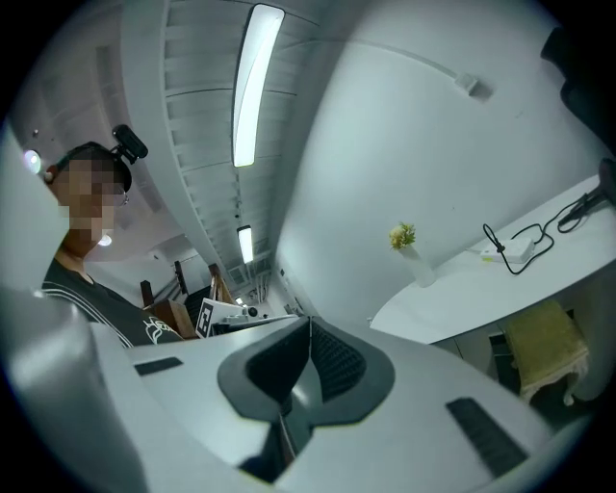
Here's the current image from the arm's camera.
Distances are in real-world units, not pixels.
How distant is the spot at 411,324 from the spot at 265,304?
Roughly 5006 millimetres in a straight line.

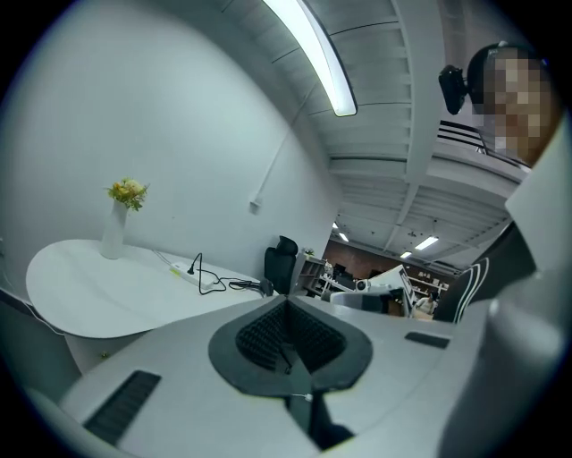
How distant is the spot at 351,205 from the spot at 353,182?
Roughly 1081 millimetres in a straight line.

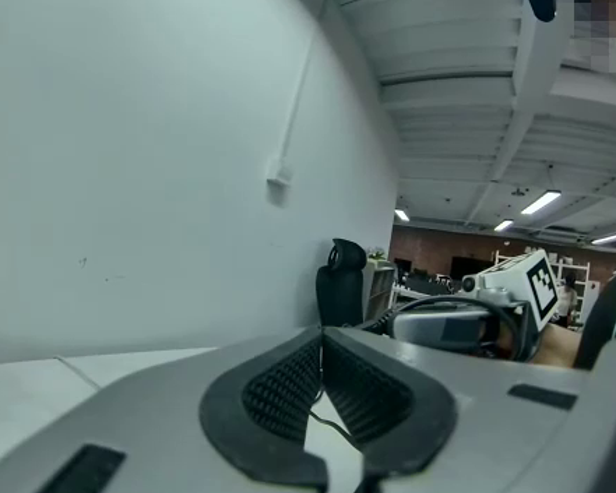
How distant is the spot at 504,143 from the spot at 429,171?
Roughly 1292 millimetres in a straight line.

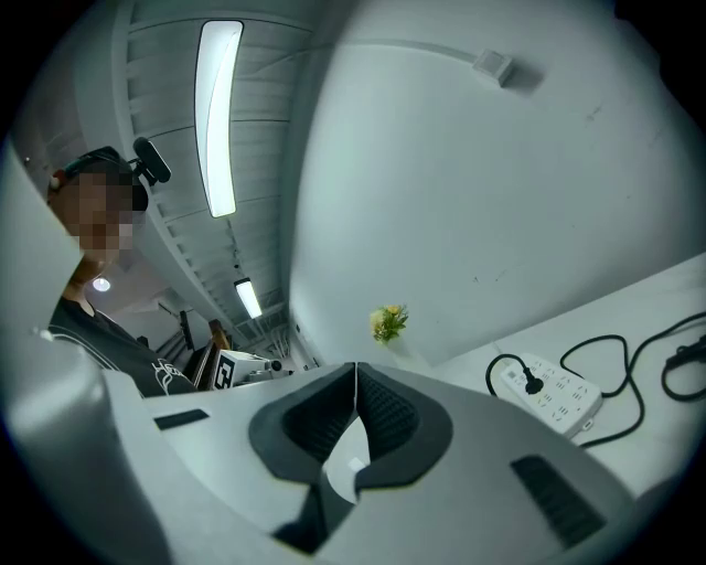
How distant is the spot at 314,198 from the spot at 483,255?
Roughly 1062 millimetres in a straight line.

